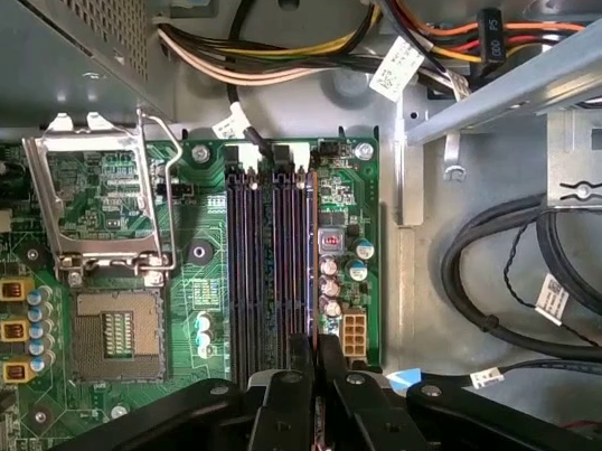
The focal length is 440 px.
The spot at pixel (292, 394) vs the spot at pixel (485, 246), which is nearer the lens?
Answer: spot at pixel (292, 394)
How far from the camera would you say the spot at pixel (348, 114) is? Answer in centimetres. Leave out the unit.
Answer: 20.6
Does the spot at pixel (583, 49) fall at a range of less than 4 cm from the camera? Write 1 for yes and 0 for no.
Answer: 0
I want to know how far the spot at pixel (481, 63) is from the camera. Answer in centimetres. Leave out the unit.
Answer: 17.4
Straight-line distance, the spot at pixel (583, 49) to the spot at pixel (327, 172)? Answer in centimetres. Leave out the unit.
Answer: 12.0
Compute the depth of the spot at pixel (327, 172) in camera coordinates. Answer in centimetres. Leave out the unit.
Answer: 19.6
